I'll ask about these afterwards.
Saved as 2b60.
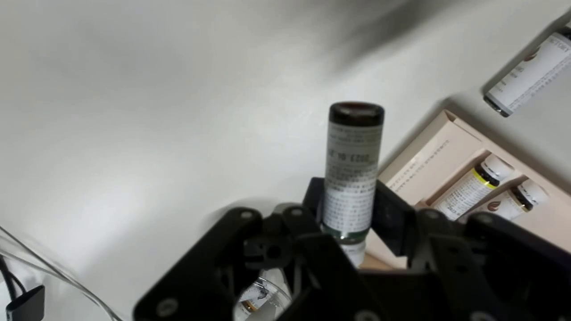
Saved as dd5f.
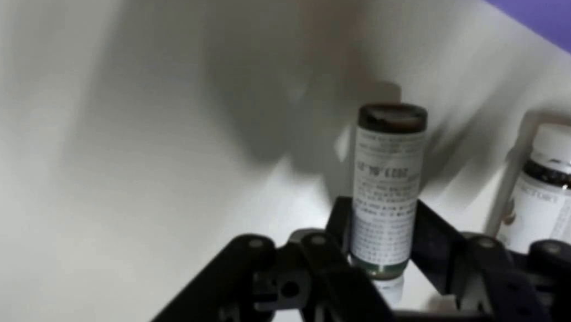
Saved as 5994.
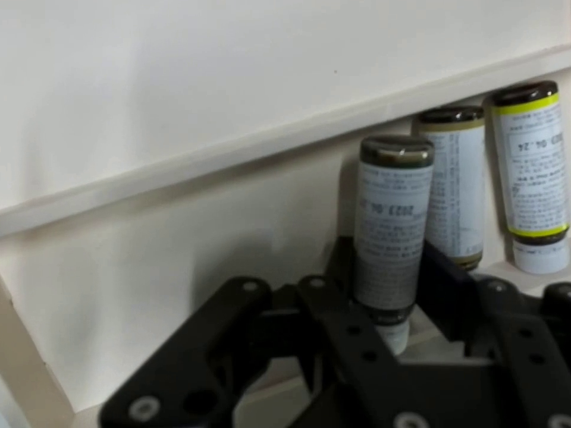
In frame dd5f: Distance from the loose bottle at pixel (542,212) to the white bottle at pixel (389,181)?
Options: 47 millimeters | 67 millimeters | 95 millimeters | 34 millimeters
67 millimeters
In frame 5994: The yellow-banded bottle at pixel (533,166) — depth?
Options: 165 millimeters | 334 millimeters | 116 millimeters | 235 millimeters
165 millimeters
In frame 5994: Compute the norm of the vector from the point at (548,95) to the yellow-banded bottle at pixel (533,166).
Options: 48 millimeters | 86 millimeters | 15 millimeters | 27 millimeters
27 millimeters
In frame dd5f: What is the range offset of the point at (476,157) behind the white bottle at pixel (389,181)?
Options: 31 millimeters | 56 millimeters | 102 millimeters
31 millimeters
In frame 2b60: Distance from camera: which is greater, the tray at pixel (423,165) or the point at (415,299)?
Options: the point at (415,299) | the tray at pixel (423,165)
the tray at pixel (423,165)
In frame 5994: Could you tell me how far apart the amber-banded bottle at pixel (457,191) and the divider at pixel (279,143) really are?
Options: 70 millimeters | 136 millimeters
70 millimeters
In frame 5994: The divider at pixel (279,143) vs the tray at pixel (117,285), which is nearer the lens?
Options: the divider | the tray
the divider
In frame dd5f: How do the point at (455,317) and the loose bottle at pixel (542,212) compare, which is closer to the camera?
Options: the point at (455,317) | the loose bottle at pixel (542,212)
the point at (455,317)
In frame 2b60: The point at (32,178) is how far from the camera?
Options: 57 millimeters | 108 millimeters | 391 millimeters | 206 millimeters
391 millimeters
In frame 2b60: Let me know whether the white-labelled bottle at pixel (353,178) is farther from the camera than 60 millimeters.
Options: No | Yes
Yes
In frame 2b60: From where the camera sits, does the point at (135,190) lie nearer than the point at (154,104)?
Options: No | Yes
No
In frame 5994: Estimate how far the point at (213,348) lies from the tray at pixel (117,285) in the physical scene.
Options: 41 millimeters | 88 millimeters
88 millimeters
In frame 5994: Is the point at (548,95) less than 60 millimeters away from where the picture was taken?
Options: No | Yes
No
